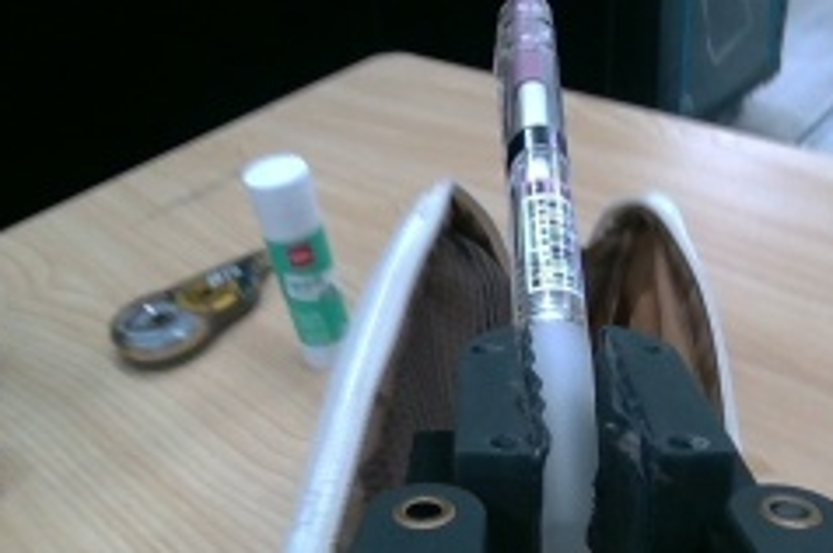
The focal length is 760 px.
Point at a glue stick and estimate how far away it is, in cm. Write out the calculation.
Pixel: (274, 176)
Endpoints: (273, 269), (330, 250)
Apparent span = √((330 − 273)² + (269 − 250)²) = 60 px
Actual span ≈ 2.4 cm
Distance = focal length × actual span ÷ apparent span = 760 × 2.4 ÷ 60 = 30.4 cm
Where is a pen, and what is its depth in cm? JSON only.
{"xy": [568, 425], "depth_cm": 9.5}
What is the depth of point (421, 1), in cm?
152.2
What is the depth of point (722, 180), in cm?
44.8
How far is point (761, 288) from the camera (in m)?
0.367
